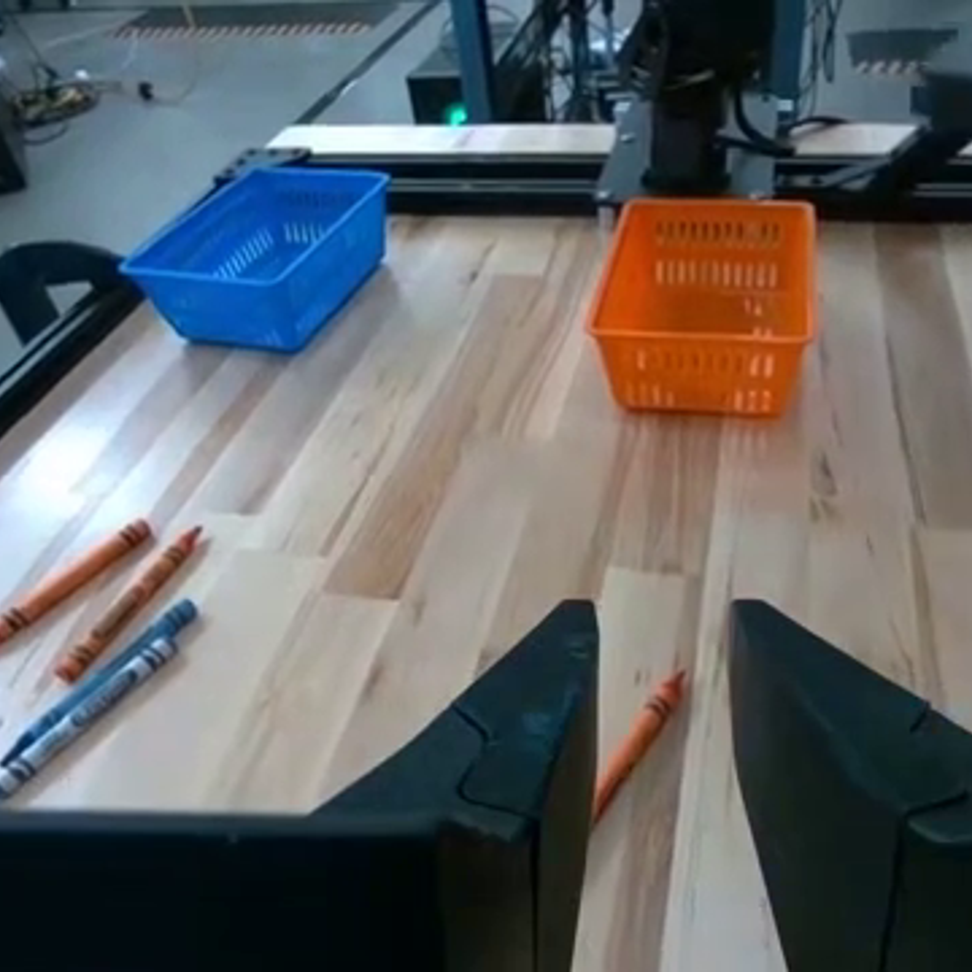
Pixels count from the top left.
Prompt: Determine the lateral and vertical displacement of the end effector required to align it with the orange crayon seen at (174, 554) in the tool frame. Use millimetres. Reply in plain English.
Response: Move the gripper 208 millimetres to the left and 112 millimetres down.

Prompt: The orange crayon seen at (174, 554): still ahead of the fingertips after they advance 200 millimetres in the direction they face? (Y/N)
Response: Y

